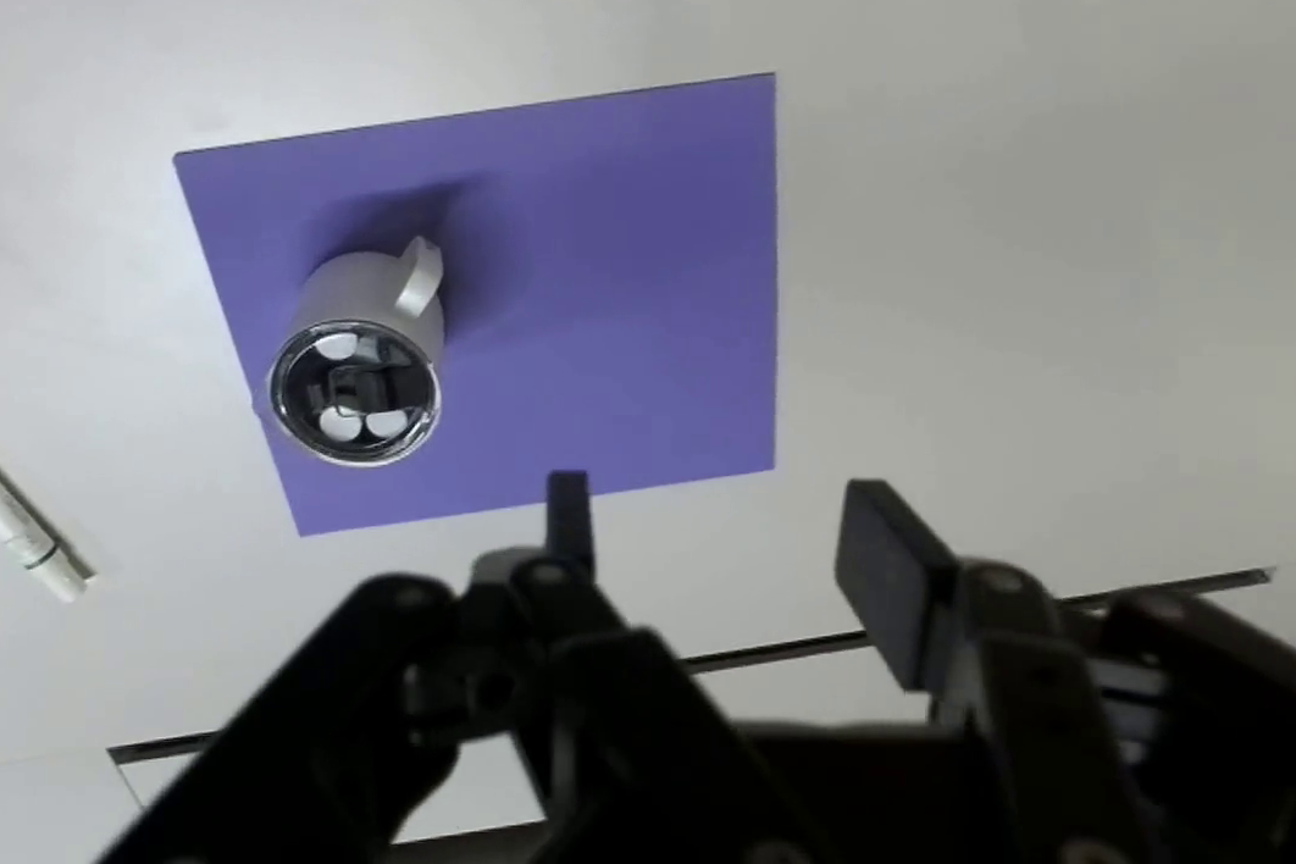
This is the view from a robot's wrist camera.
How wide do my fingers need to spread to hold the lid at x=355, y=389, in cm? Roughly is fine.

My estimate is 8 cm.

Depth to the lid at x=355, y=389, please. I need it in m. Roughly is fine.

Approximately 0.45 m.

